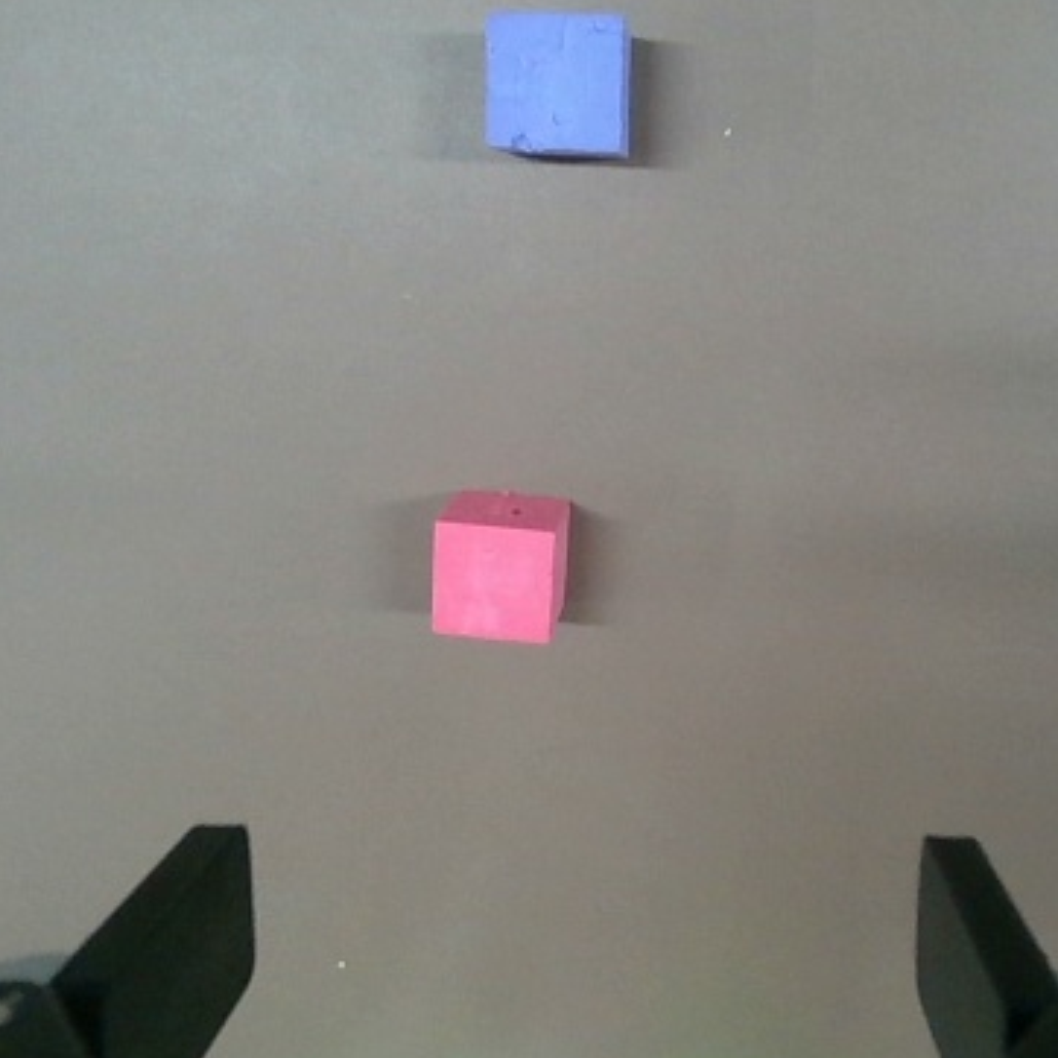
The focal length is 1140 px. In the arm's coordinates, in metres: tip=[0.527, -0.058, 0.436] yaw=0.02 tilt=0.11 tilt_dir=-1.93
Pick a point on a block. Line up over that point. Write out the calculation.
Block: pixel (553, 62)
Where the gripper would land: (673, 431)
Offset right in the image ≈ -0.048 m
Offset up in the image ≈ 0.177 m
Image right, in the arm's axes = (cos(yaw), sin(yaw)) = (cos(0.02), sin(0.02)) = (1.000, 0.020)
Image up, in the arm's axes = (-sin(yaw), cos(yaw)) = (-0.020, 1.000)
Move = offset right × image right + offset up × image up = -0.048 × (1.000, 0.020) + 0.177 × (-0.020, 1.000) = (-0.052, 0.176) m
Goal = tip + move = (0.527, -0.058) + (-0.052, 0.176) = (0.475, 0.118) m
Length of the move = √((-0.052)² + 0.176²) = 0.184 m
Already lined up (within 0.02 m)? 0.184 ≥ 0.02, so no
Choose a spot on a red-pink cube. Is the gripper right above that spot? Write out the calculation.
Red-pink cube: pixel (504, 545)
Where the gripper would land: (673, 431)
Offset right in the image ≈ -0.083 m
Offset up in the image ≈ -0.047 m
Image right, in the arm's axes = (cos(yaw), sin(yaw)) = (cos(0.02), sin(0.02)) = (1.000, 0.020)
Image up, in the arm's axes = (-sin(yaw), cos(yaw)) = (-0.020, 1.000)
Move = offset right × image right + offset up × image up = -0.083 × (1.000, 0.020) + (-0.047) × (-0.020, 1.000) = (-0.082, -0.049) m
Goal = tip + move = (0.527, -0.058) + (-0.082, -0.049) = (0.445, -0.107) m
Length of the move = √((-0.082)² + (-0.049)²) = 0.096 m
Lined up (within 0.02 m)? 0.096 ≥ 0.02, so no
